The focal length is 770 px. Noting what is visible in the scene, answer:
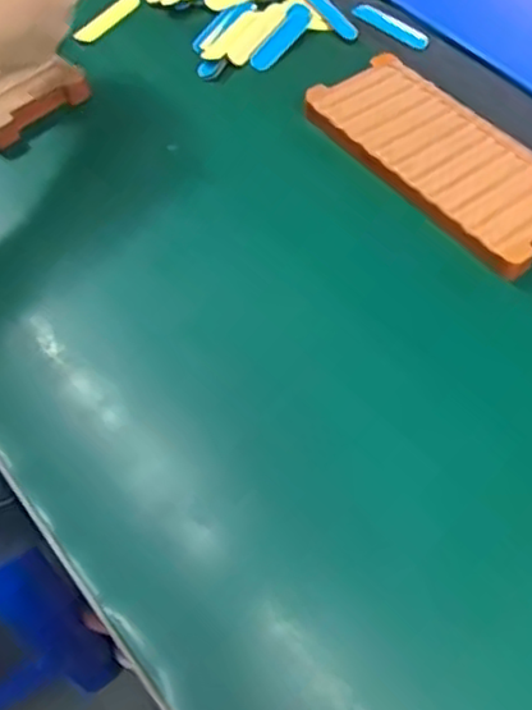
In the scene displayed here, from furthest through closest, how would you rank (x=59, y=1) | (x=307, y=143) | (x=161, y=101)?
(x=161, y=101)
(x=307, y=143)
(x=59, y=1)

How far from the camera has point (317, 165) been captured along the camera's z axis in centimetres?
43.7

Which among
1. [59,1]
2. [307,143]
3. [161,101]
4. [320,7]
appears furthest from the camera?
[320,7]

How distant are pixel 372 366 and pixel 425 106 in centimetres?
16.7

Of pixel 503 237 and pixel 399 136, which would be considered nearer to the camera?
pixel 503 237

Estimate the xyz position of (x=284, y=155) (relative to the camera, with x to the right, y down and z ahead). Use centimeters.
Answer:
(1.1, -11.7, 44.4)

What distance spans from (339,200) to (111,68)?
0.21 meters

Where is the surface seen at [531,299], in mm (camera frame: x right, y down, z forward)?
(145, -31, 415)

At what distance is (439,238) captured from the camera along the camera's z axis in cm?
41.5

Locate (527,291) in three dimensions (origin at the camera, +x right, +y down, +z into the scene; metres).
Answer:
(0.142, -0.035, 0.414)

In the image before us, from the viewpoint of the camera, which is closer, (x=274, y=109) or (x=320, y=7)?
(x=274, y=109)

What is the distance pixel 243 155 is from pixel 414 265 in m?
0.12

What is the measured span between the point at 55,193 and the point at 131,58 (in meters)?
0.14

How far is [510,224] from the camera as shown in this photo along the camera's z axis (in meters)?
0.41

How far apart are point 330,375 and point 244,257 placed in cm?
8.1

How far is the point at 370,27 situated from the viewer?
1.750ft

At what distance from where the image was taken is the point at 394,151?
0.45 meters

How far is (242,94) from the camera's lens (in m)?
0.50

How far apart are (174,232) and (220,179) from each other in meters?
0.04

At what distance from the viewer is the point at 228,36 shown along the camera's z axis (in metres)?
0.53

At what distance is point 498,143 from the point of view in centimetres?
44.7

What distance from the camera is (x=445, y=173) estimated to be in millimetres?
432

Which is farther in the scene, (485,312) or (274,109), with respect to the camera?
(274,109)
